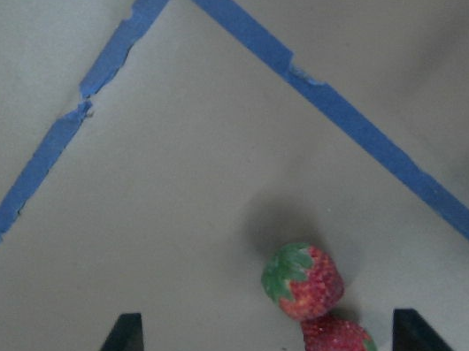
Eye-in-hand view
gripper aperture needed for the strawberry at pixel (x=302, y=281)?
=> About 3.2 cm.
